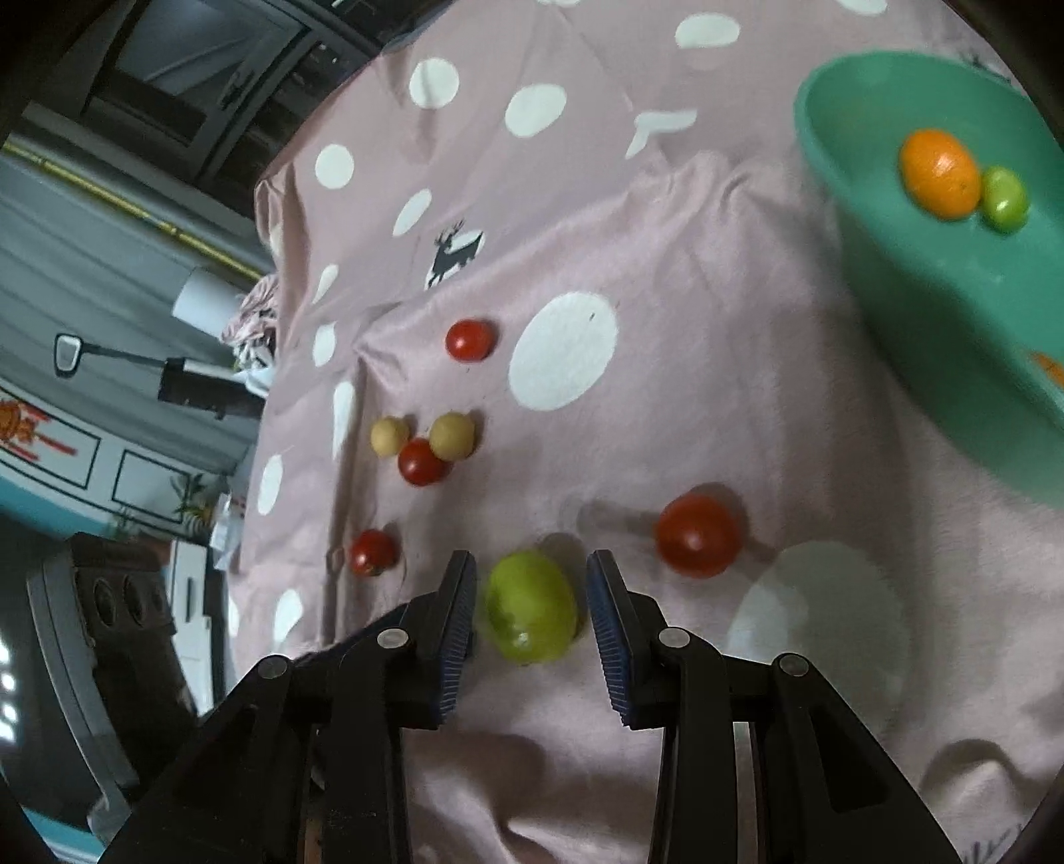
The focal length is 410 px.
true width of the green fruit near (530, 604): 3.3 cm
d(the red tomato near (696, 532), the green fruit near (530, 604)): 6.1 cm
